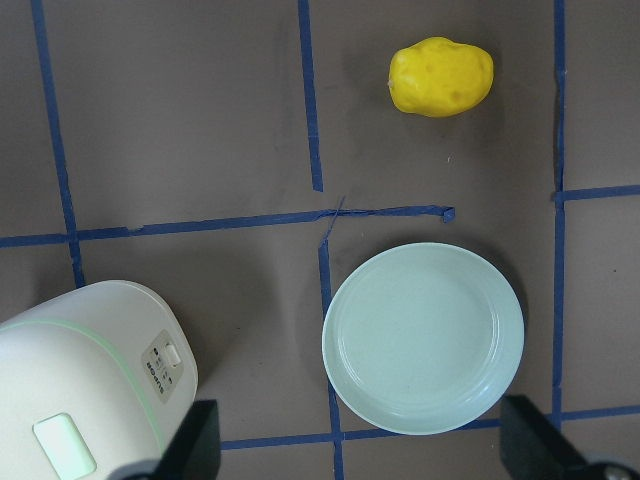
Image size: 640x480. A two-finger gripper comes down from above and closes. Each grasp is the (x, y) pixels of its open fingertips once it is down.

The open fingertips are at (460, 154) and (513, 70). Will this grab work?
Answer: No

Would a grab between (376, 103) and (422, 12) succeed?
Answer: No

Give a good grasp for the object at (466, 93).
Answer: [[425, 128], [449, 31]]

